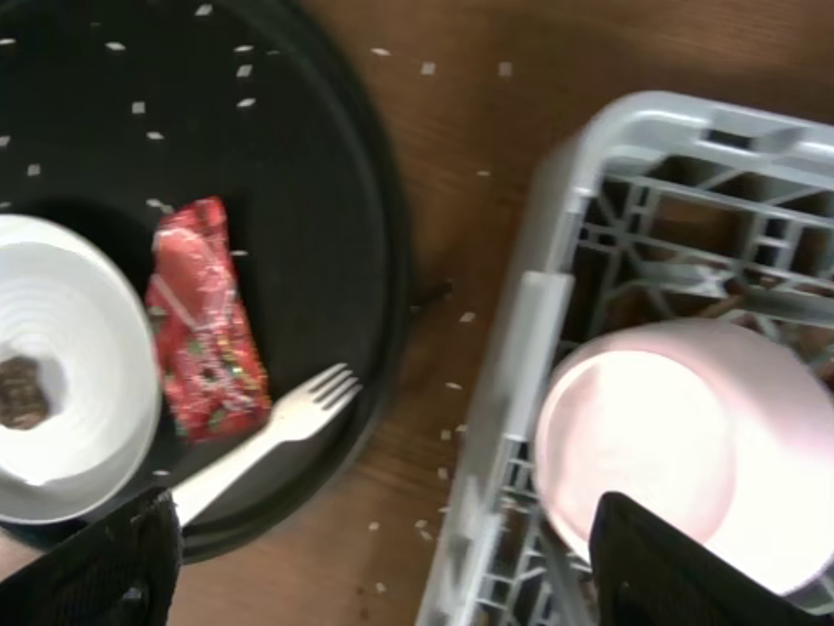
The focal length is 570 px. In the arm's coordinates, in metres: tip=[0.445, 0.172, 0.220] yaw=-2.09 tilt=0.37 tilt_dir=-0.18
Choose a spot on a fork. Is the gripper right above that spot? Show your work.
Fork: at (315, 402)
Spot straight below the gripper: (431, 344)
Error right in the picture ≈ -0.064 m
Error up in the picture ≈ -0.033 m
Picture right, in the arm's axes = (cos(yaw), sin(yaw)) = (cos(-2.09), sin(-2.09)) = (-0.496, -0.868)
Picture up, in the arm's axes = (-sin(yaw), cos(yaw)) = (0.868, -0.496)
Move = error right * picture right + error up * picture up = -0.064 * (-0.496, -0.868) + (-0.033) * (0.868, -0.496) = (0.003, 0.072) m
Goal = tip + move = (0.445, 0.172) + (0.003, 0.072) = (0.448, 0.244) m
Length of the move = sqrt(0.003^2 + 0.072^2) = 0.072 m
Lined up (within 0.02 m)? 0.072 >= 0.02, so no
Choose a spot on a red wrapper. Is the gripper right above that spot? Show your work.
Red wrapper: at (211, 367)
Spot straight below the gripper: (431, 344)
Error right in the picture ≈ -0.125 m
Error up in the picture ≈ -0.015 m
Picture right, in the arm's axes = (cos(yaw), sin(yaw)) = (cos(-2.09), sin(-2.09)) = (-0.496, -0.868)
Picture up, in the arm's axes = (-sin(yaw), cos(yaw)) = (0.868, -0.496)
Move = error right * picture right + error up * picture up = -0.125 * (-0.496, -0.868) + (-0.015) * (0.868, -0.496) = (0.049, 0.116) m
Goal = tip + move = (0.445, 0.172) + (0.049, 0.116) = (0.494, 0.288) m
Length of the move = sqrt(0.049^2 + 0.116^2) = 0.126 m
Lined up (within 0.02 m)? 0.126 >= 0.02, so no
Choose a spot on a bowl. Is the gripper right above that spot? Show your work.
Bowl: at (9, 294)
Spot straight below the gripper: (431, 344)
Error right in the picture ≈ -0.262 m
Error up in the picture ≈ 0.025 m
Picture right, in the arm's axes = (cos(yaw), sin(yaw)) = (cos(-2.09), sin(-2.09)) = (-0.496, -0.868)
Picture up, in the arm's axes = (-sin(yaw), cos(yaw)) = (0.868, -0.496)
Move = error right * picture right + error up * picture up = -0.262 * (-0.496, -0.868) + 0.025 * (0.868, -0.496) = (0.152, 0.215) m
Goal = tip + move = (0.445, 0.172) + (0.152, 0.215) = (0.597, 0.387) m
Length of the move = sqrt(0.152^2 + 0.215^2) = 0.263 m
Lined up (within 0.02 m)? 0.263 >= 0.02, so no
